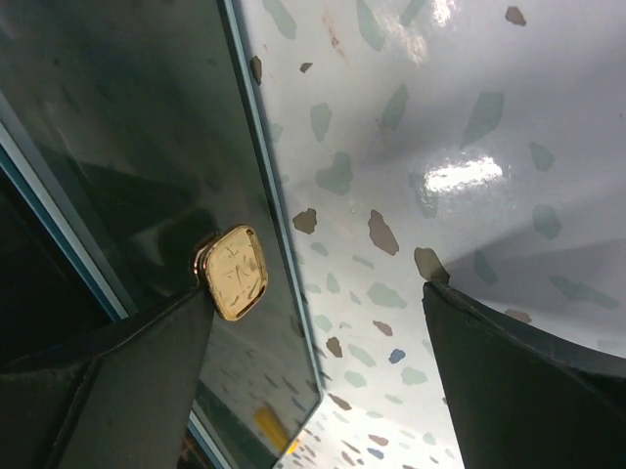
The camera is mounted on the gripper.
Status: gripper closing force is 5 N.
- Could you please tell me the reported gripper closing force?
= The reported gripper closing force is 5 N.
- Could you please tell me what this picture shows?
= It shows a close-up of a shiny, speckled white surface beside a dark, glossy panel with a small gold-coloured metal piece on it, with dark gripper fingers in front.
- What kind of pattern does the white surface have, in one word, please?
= Speckled
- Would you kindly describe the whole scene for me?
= Two dark gripper fingers reach in from the lower part of the view. Between and beyond them are a dark, glossy panel with a pale blue-grey edge and a glossy white surface with scattered flecks. A small, shiny gold-coloured piece sits on the panel near the left finger, and a bright reflection shows on the white surface.
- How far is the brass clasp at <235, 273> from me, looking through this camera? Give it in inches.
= 5.6
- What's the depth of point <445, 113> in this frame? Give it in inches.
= 4.3
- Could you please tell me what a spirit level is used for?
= A spirit level is used to check whether a surface is perfectly horizontal or vertical.
